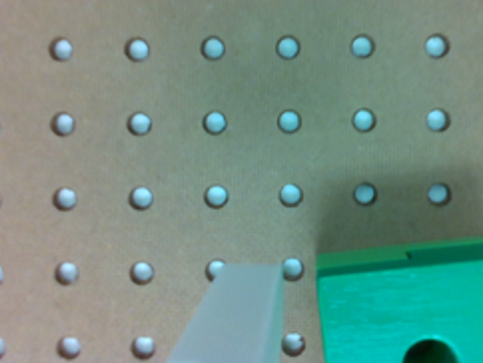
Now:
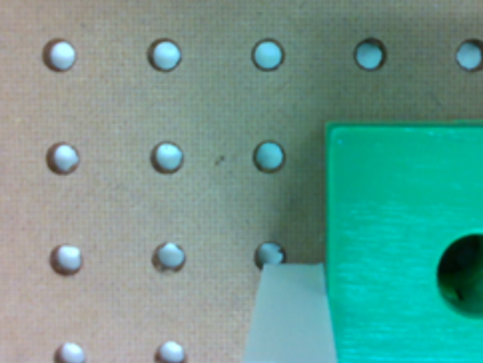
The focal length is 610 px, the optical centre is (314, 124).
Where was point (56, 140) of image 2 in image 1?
[137, 259]
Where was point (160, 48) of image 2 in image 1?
[212, 191]
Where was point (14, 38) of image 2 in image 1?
[109, 187]
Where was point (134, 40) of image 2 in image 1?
[195, 187]
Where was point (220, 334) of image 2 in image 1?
out of view
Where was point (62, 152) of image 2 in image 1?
[141, 267]
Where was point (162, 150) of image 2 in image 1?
[213, 264]
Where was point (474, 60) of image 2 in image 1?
[441, 195]
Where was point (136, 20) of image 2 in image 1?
[196, 173]
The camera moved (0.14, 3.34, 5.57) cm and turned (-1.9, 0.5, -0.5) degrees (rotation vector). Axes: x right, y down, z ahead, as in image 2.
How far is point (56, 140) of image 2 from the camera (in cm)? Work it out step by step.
In image 1: (137, 259)
Lens distortion: small
Corrected for the turn = (137, 259) rotated by (1.9, -0.5, 0.5) degrees = (131, 237)
Parallax in y = 237 - 140 = 97 px
Pixels from centre = 237 - 124 = 113 px
Depth = (focal length * move down - pixels from centre * move ahead) / parallax = (610 * 3.34 - 113 * 5.57) / 97 = (2037.4 - 629.41) / 97 = 1407.99 / 97 = 14.5 cm
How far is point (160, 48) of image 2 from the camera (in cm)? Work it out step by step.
In image 1: (212, 191)
Lens distortion: small
Corrected for the turn = (212, 191) rotated by (1.9, -0.5, 0.5) degrees = (206, 170)
Parallax in y = 170 - 48 = 122 px
Pixels from centre = 170 - 124 = 46 px
Depth = (focal length * move down - pixels from centre * move ahead) / parallax = (610 * 3.34 - 46 * 5.57) / 122 = (2037.4 - 256.22) / 122 = 1781.18 / 122 = 14.6 cm
